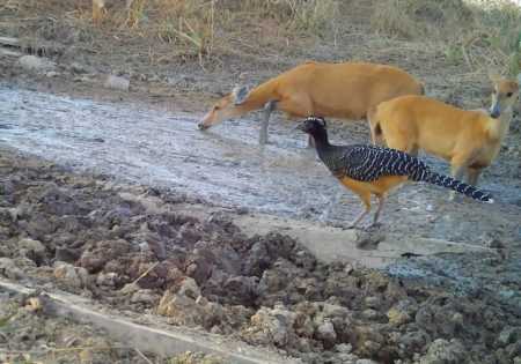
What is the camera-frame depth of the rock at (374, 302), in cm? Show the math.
Edges: (365, 302), (381, 302)
Real span across the view: about 9.6 cm
Span in pixels = 381 - 365 = 16 px
Focal length: about 730 px
Distance = focal length * real span / span in pixels = 730 * 9.6 / 16 = 438.0 cm
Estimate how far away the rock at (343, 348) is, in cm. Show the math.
Edges: (334, 347), (352, 348)
Real span across the view: about 9.3 cm
Span in pixels = sqrt((352 - 334)^2 + (348 - 347)^2) = 18 px
Distance = focal length * real span / span in pixels = 730 * 9.3 / 18 = 377.2 cm
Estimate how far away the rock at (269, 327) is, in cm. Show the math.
Edges: (251, 324), (292, 324)
Real span across the view: about 20.4 cm
Span in pixels = 292 - 251 = 41 px
Distance = focal length * real span / span in pixels = 730 * 20.4 / 41 = 363.2 cm
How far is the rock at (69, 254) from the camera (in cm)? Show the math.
Edges: (55, 252), (79, 258)
Real span across the view: about 14.9 cm
Span in pixels = sqrt((79 - 55)^2 + (258 - 252)^2) = 25 px
Distance = focal length * real span / span in pixels = 730 * 14.9 / 25 = 435.1 cm
